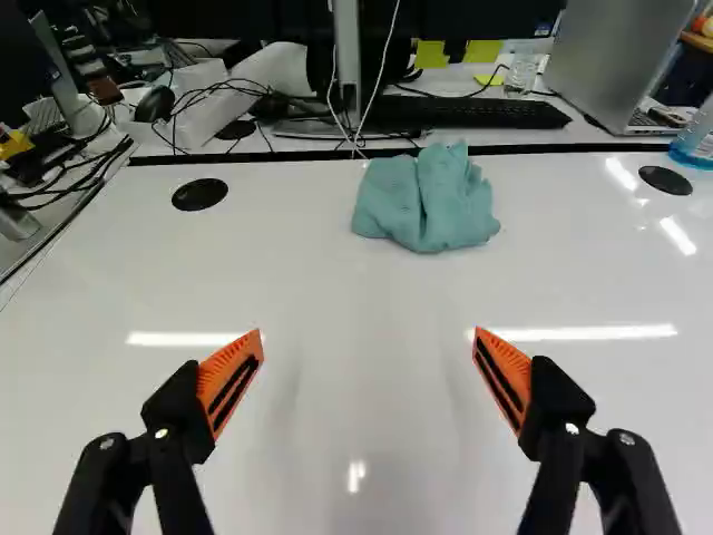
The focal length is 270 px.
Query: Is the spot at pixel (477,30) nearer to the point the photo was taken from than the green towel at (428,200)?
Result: no
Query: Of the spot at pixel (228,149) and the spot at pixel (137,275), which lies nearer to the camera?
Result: The spot at pixel (137,275).
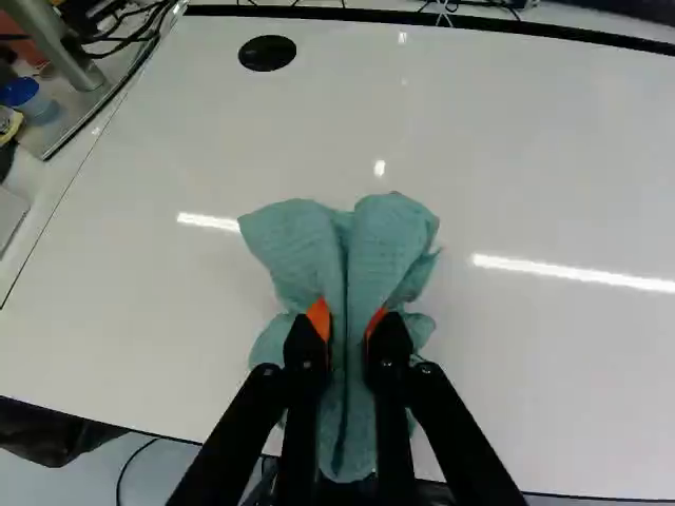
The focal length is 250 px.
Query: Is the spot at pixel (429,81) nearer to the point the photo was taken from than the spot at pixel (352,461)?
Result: no
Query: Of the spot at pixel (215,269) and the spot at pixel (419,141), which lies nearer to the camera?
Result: The spot at pixel (215,269).
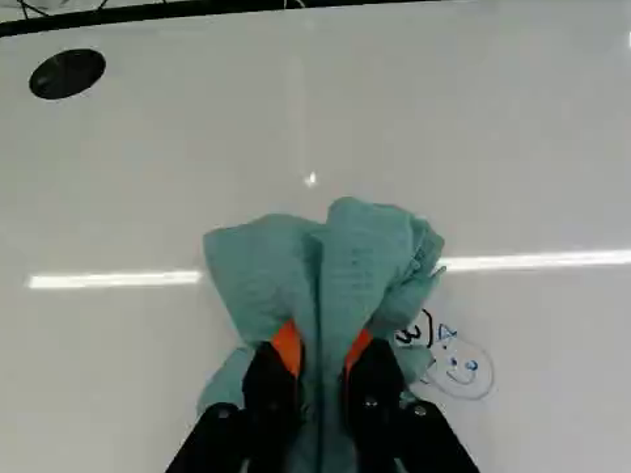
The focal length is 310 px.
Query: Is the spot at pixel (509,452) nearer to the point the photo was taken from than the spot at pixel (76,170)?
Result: yes
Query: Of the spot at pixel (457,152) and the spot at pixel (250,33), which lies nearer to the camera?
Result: The spot at pixel (457,152).
